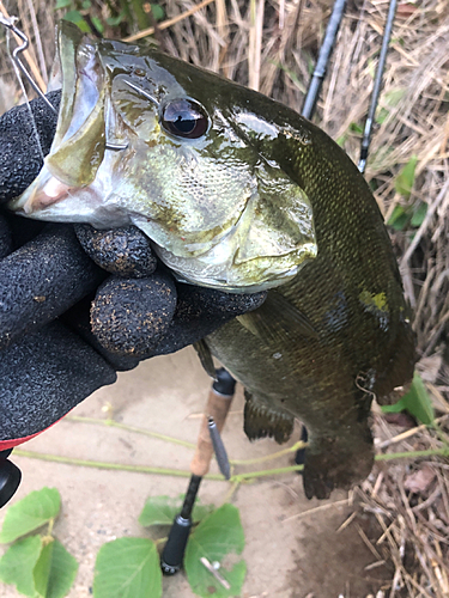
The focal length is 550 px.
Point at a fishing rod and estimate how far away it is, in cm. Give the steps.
Position in the image: (201, 465)
Opposite edges: (168, 573), (228, 372)
Span in pixels = sqrt((228 - 168)^2 + (573 - 372)^2) = 210 px
True span ≈ 24.0 cm
Depth = focal length * true span / span in pixels = 550 * 24.0 / 210 = 62.9 cm
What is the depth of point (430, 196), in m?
0.75
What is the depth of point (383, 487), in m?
0.80
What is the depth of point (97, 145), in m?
0.28
